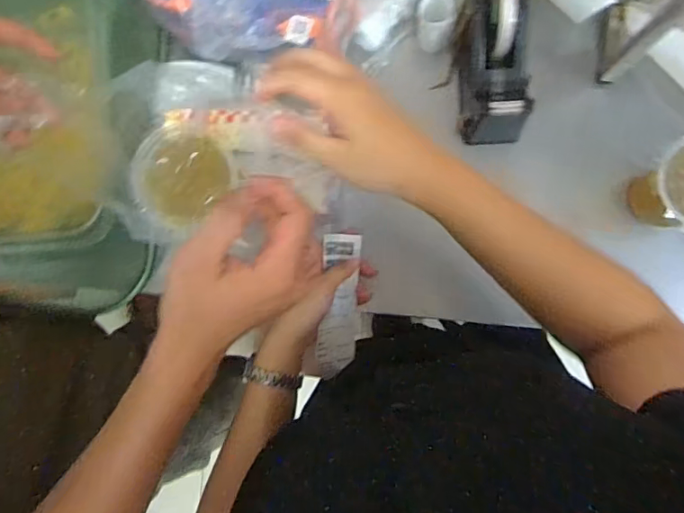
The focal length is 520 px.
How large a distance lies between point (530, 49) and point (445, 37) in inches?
4.50

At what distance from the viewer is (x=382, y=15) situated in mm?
574

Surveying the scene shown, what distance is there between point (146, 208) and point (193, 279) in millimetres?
168

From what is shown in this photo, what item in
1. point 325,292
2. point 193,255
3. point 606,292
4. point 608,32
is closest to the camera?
point 193,255

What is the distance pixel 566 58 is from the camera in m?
0.59

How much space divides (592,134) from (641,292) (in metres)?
0.28

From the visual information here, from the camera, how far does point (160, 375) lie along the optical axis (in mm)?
334

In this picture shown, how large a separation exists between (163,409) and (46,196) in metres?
0.34

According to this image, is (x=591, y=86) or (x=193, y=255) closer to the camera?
(x=193, y=255)

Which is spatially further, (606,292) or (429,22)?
(429,22)

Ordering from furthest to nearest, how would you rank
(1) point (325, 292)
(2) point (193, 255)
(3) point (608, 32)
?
(3) point (608, 32) → (1) point (325, 292) → (2) point (193, 255)

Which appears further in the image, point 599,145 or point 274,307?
point 599,145

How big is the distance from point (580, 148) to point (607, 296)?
0.27 m

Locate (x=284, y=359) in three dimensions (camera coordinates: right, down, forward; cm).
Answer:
(-5.4, 9.8, 49.4)

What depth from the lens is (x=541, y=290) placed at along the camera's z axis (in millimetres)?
389

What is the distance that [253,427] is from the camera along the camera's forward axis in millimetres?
478

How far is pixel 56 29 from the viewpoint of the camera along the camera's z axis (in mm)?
608

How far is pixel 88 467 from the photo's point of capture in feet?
1.12

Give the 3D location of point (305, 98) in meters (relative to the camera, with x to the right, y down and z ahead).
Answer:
(-0.024, -0.105, 0.346)

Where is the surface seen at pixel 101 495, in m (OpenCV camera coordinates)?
(-0.155, 0.154, 0.336)

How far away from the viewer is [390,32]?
58.2cm

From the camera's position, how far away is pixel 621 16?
1.835 ft

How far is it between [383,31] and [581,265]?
0.35 meters
